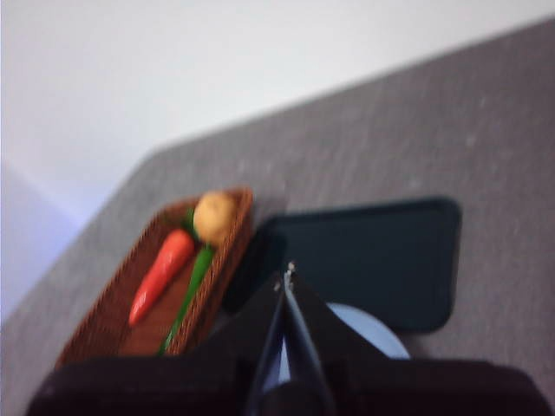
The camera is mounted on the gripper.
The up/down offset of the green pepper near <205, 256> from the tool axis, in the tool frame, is 17.1 cm down.
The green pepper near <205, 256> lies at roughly 50.8 cm from the camera.
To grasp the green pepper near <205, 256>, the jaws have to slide left.
